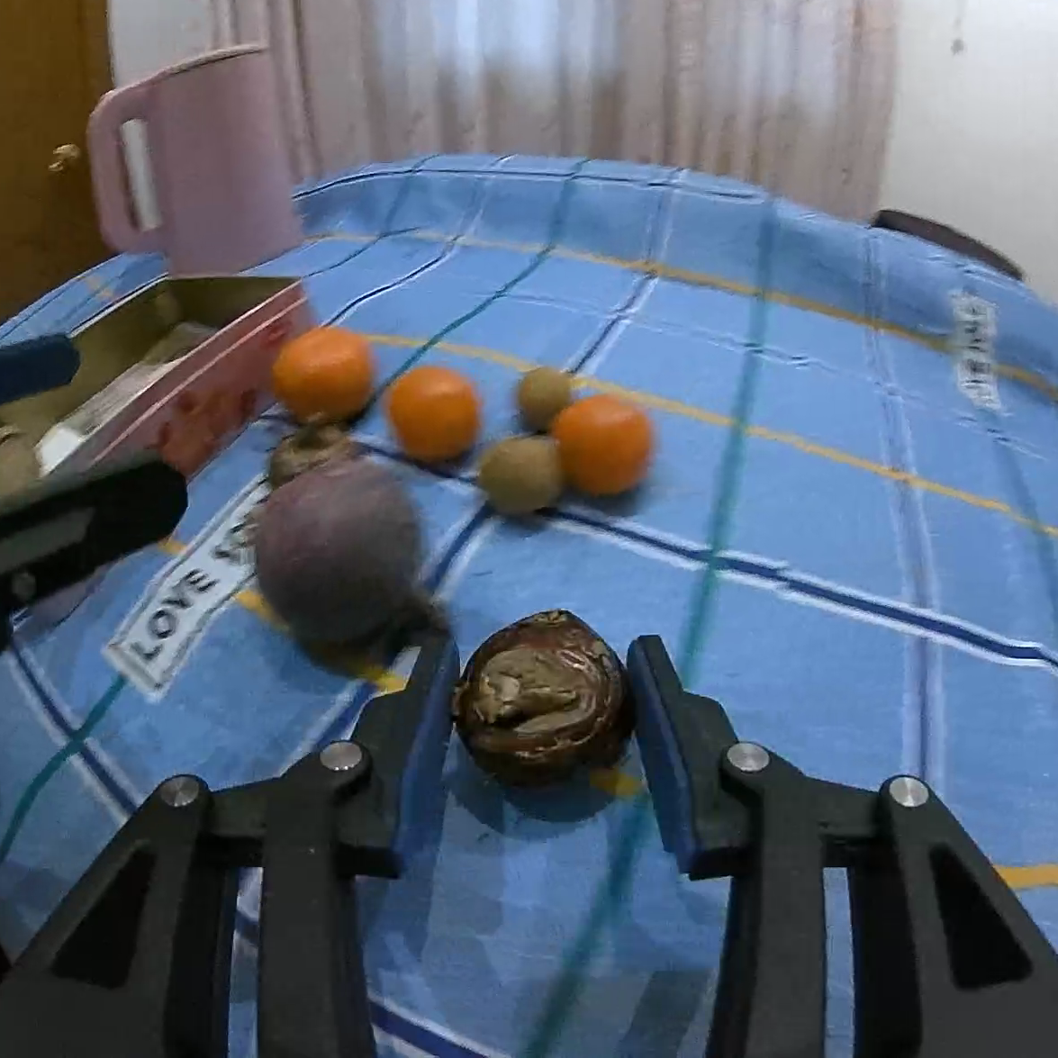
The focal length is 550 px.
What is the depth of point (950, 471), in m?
0.20
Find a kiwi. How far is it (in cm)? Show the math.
Location: (519, 474)
Edges: (479, 484), (560, 467)
Span in the image = sqrt((560 - 479)**2 + (484 - 467)**2) = 83 px
True span ~ 2.8 cm
Distance = focal length * true span / span in the image = 550 * 2.8 / 83 = 18.6 cm
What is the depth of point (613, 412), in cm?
18.2
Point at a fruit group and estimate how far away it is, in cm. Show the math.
Location: (604, 434)
Edges: (591, 396), (620, 492)
Span in the image = sqrt((620 - 591)**2 + (492 - 396)**2) = 100 px
True span ~ 3.4 cm
Distance = focal length * true span / span in the image = 550 * 3.4 / 100 = 18.7 cm
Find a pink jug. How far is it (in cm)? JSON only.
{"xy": [209, 113], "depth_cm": 31.2}
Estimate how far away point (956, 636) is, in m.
0.14
